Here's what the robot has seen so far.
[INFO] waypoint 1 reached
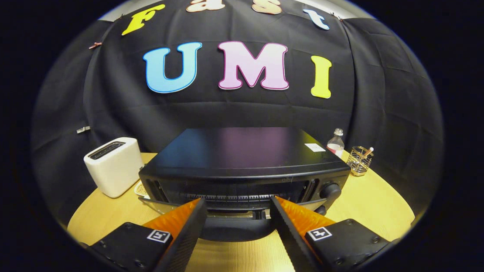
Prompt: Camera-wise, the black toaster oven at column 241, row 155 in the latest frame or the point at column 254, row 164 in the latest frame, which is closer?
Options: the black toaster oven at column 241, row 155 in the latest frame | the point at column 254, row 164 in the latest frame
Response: the point at column 254, row 164 in the latest frame

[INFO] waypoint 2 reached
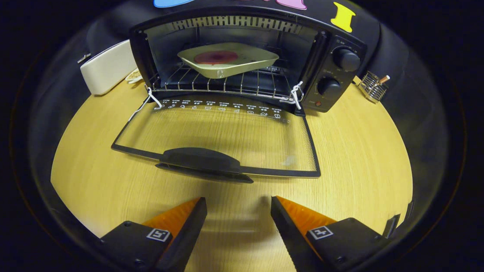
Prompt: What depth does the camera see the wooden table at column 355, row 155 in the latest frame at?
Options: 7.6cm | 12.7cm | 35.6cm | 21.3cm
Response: 21.3cm

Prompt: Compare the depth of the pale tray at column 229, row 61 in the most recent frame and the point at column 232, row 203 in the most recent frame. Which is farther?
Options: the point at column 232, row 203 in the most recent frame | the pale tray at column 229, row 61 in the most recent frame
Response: the pale tray at column 229, row 61 in the most recent frame

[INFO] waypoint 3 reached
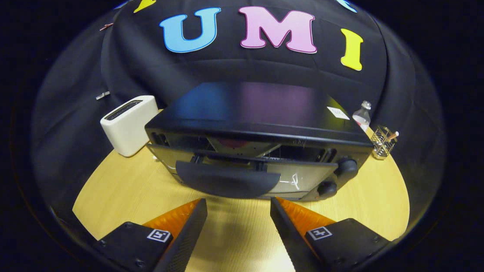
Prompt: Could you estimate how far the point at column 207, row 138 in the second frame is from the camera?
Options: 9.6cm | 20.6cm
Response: 20.6cm

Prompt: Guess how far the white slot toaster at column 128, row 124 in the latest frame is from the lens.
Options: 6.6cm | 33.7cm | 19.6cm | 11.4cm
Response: 33.7cm

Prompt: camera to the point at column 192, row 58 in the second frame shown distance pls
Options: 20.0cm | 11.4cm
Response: 20.0cm

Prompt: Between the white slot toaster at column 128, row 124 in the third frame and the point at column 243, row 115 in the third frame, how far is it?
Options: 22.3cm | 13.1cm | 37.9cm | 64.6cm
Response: 37.9cm

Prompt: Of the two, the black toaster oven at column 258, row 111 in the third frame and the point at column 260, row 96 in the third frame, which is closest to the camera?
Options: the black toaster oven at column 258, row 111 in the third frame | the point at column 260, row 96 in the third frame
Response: the black toaster oven at column 258, row 111 in the third frame

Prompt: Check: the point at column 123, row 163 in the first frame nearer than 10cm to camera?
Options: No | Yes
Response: No

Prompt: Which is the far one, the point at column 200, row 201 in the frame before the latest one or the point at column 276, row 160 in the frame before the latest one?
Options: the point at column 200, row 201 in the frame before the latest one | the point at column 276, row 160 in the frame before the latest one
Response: the point at column 276, row 160 in the frame before the latest one

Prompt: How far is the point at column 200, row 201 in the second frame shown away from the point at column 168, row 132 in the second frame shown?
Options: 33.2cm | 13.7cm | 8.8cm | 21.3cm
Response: 13.7cm

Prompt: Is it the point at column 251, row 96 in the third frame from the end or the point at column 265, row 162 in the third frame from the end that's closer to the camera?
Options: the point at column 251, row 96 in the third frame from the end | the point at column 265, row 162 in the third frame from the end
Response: the point at column 265, row 162 in the third frame from the end

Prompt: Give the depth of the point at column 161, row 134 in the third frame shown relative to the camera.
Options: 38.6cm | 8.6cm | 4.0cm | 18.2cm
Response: 18.2cm

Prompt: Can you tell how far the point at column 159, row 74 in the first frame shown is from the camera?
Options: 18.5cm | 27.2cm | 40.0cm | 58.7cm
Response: 58.7cm

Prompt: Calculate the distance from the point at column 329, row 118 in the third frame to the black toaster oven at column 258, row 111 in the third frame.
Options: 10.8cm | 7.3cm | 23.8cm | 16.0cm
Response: 10.8cm

